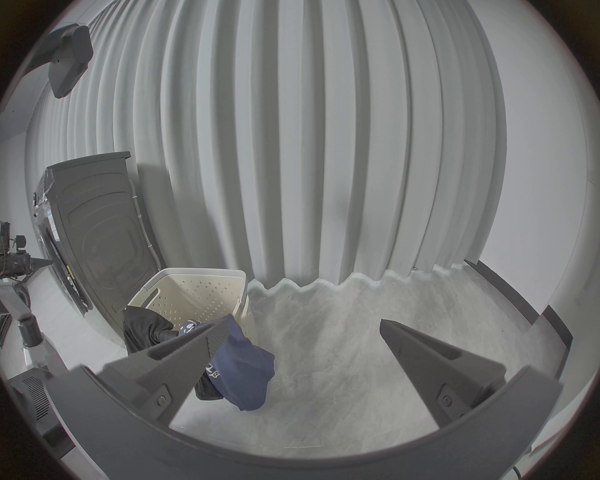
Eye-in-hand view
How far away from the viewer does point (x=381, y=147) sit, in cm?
64.7 centimetres.

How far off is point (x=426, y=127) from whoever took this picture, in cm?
56.4 centimetres.

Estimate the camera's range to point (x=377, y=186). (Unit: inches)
28.7 inches.

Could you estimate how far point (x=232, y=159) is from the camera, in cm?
64.7 centimetres.

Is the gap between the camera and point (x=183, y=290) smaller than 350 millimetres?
Nope.

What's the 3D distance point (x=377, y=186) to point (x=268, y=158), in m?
0.521 metres.

